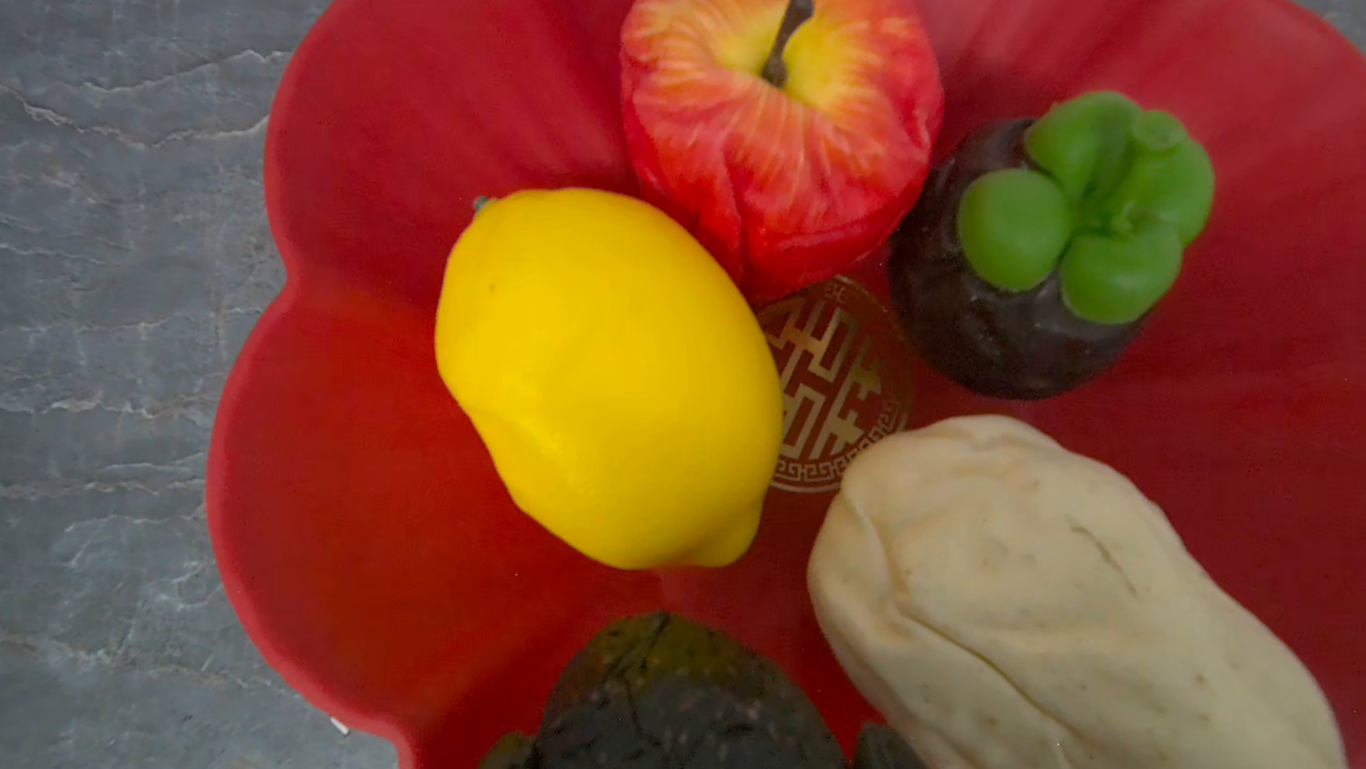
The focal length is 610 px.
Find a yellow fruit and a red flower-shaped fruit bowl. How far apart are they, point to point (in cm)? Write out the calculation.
Yellow fruit: pixel (606, 362), depth: about 11.3 cm
Red flower-shaped fruit bowl: pixel (416, 606), depth: about 12.7 cm
Offset in the image plane: about 6.2 cm
Depth offset = 12.7 - 11.3 = 1.4 cm
Straight-line distance = sqrt(offset in the image plane^2 + depth offset^2) = sqrt(6.2^2 + 1.4^2) = 6.4 cm
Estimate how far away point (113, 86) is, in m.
0.187
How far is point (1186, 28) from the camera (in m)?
0.143
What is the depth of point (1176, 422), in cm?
15.4
